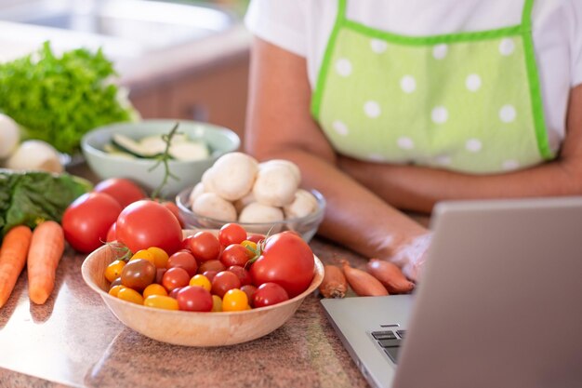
Query: The carrot @ (44, 260) closer than 0.53 metres to the lens? Return JSON.
Result: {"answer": false}
Query: Calculate the distance from the wooden bowl @ (192, 320) to the carrot @ (44, 260). Use meters. Return JSON.
Result: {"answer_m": 0.3}
Query: Using depth, how far is the green ceramic bowl @ (146, 166) from the large red tomato @ (284, 263)? Use meters. Return JSON.
Result: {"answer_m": 0.4}
Query: Given the large red tomato @ (284, 263) and the green ceramic bowl @ (146, 166), return the one closer to the camera. Return JSON.
Result: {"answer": "large red tomato"}
Query: I need to know which is nearer the camera, the wooden bowl @ (192, 320) or the glass bowl @ (257, 228). Return JSON.
Result: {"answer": "wooden bowl"}
Query: What is the Euclidean distance between the spot at pixel (481, 68) and the spot at pixel (328, 223)? Use meters. Return JSON.
Result: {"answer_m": 0.3}
Query: the depth at the spot at pixel (519, 22)? Use meters. Return JSON.
Result: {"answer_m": 1.4}
Query: What is the distance between the spot at pixel (548, 29) and the glass bowl @ (257, 228), measured point to point? Use meters. Return JSON.
Result: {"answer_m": 0.4}
